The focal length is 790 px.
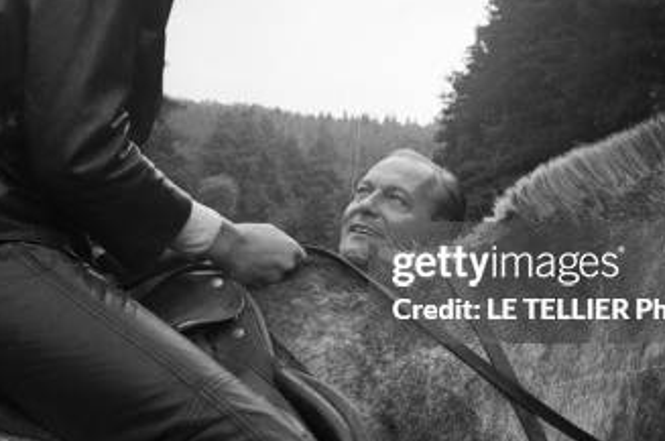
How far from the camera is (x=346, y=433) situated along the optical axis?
2331 millimetres

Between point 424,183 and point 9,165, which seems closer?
point 9,165

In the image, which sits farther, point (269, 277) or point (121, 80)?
point (269, 277)

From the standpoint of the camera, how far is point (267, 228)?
2701mm

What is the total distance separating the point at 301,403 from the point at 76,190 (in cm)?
93

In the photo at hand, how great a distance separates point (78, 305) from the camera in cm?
201

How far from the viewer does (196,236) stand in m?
2.29

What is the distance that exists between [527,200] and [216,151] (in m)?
69.5

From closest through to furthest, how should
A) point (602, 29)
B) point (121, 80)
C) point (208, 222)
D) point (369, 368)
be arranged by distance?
point (121, 80) → point (208, 222) → point (369, 368) → point (602, 29)

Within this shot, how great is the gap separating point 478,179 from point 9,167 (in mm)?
33535

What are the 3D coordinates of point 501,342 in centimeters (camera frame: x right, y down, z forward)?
(60, 43, 299)

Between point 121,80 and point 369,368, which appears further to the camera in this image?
point 369,368

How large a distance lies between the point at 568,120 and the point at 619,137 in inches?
1223

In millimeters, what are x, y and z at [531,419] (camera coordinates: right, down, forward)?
(650, 651, 2773)

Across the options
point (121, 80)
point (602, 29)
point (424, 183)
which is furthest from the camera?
point (602, 29)

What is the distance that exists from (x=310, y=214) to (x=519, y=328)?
6293cm

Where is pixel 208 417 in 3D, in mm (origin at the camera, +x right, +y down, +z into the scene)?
(-313, 489, 2008)

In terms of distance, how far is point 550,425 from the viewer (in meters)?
2.86

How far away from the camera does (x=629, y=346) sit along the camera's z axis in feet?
10.1

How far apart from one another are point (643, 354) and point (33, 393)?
217 centimetres

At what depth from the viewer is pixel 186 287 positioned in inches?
98.1

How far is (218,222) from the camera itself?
2.35m

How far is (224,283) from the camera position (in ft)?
8.34
